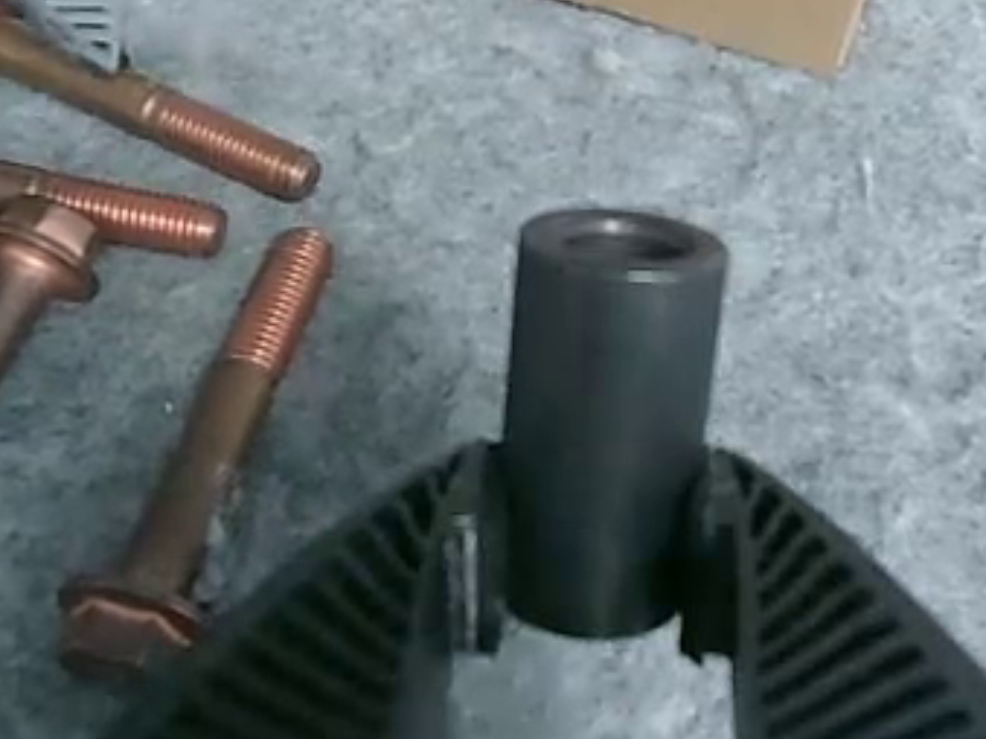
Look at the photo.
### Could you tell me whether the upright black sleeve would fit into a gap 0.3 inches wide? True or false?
false

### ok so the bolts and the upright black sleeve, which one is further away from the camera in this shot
bolts

